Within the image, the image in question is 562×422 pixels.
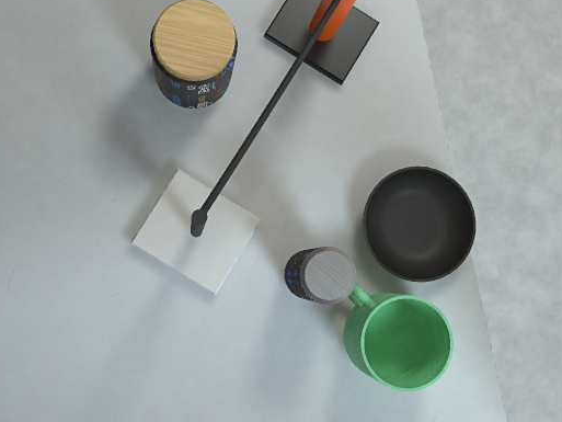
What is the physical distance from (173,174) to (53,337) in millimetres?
209

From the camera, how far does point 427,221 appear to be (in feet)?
2.986

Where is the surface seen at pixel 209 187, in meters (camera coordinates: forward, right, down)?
(0.877, -0.076, -0.025)

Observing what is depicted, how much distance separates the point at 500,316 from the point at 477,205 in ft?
0.831

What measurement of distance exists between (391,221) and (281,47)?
0.227 m

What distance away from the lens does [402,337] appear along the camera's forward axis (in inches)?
35.36

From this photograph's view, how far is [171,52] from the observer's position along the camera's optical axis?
0.757 m

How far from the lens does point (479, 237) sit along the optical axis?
188.5 centimetres

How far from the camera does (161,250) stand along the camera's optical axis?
0.865 m

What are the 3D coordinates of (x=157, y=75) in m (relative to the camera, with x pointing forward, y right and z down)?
(0.822, -0.124, -0.136)

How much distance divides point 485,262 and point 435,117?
3.366 feet

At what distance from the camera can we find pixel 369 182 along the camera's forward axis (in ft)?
2.986

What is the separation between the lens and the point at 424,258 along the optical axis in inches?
35.61

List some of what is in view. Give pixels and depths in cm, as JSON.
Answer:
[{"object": "mug", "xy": [398, 339], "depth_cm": 89.7}, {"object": "bowl", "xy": [419, 224], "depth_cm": 90.9}, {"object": "jar", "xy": [193, 53], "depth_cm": 75.9}, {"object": "can", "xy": [321, 274], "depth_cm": 76.2}]

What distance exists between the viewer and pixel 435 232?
910 mm
